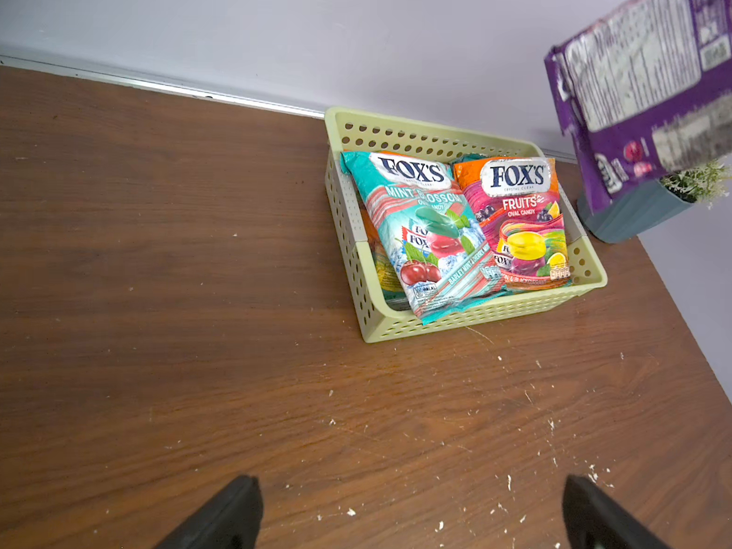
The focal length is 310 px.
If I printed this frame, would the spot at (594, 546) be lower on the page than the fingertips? Yes.
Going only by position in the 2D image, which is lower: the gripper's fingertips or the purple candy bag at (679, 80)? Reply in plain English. The gripper's fingertips are lower in the 2D image.
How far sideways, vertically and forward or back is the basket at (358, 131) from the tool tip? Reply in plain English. About 5.2 cm left, 8.5 cm up and 32.0 cm forward.
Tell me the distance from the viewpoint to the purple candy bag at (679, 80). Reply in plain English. The purple candy bag sits about 22.5 cm away.
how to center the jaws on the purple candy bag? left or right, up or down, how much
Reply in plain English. Shift 19.5 cm right and 11.7 cm up.
